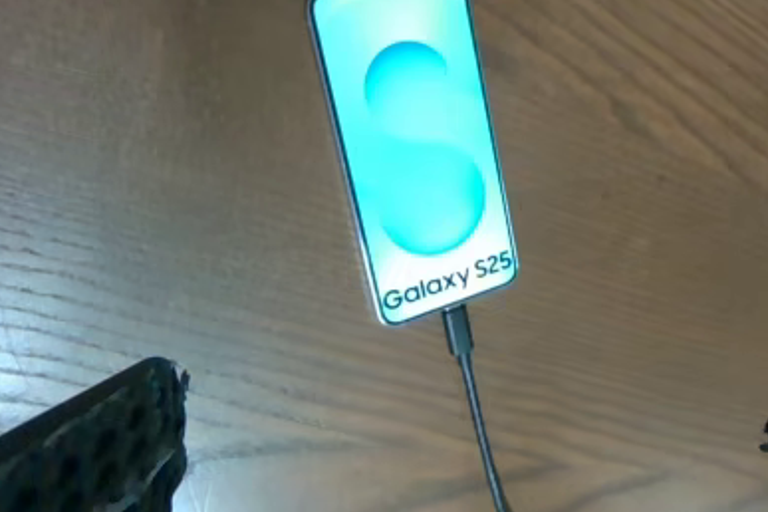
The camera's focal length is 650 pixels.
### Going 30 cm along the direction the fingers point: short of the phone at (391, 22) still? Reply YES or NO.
NO.

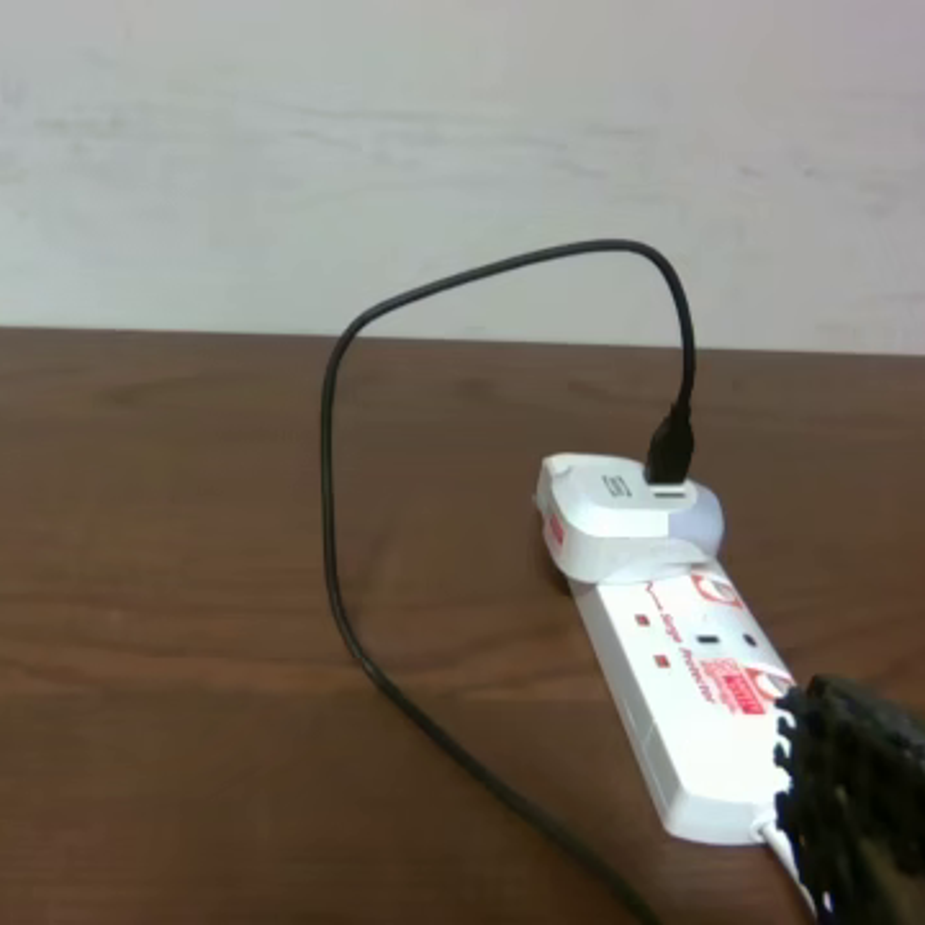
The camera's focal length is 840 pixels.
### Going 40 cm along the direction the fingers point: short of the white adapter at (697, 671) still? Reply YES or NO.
NO.

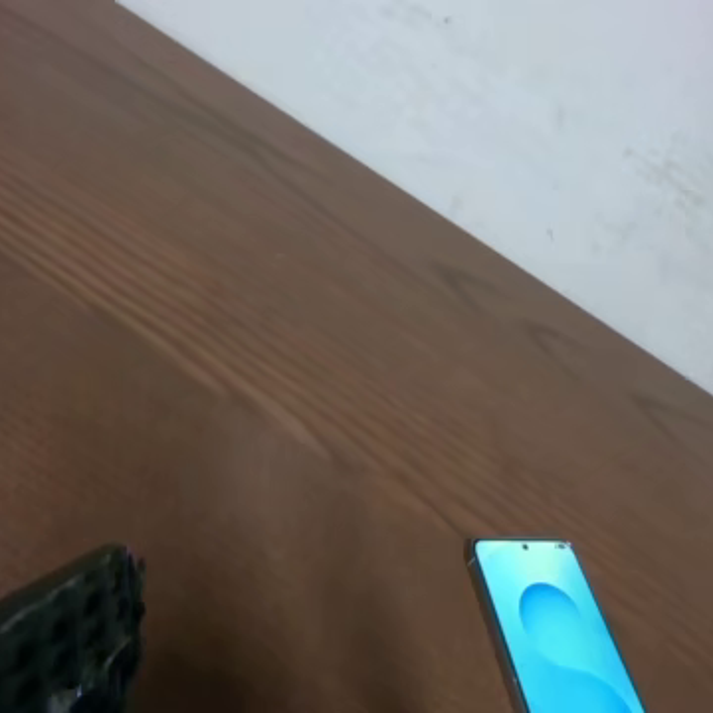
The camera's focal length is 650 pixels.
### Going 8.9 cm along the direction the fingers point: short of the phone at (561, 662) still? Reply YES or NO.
YES.

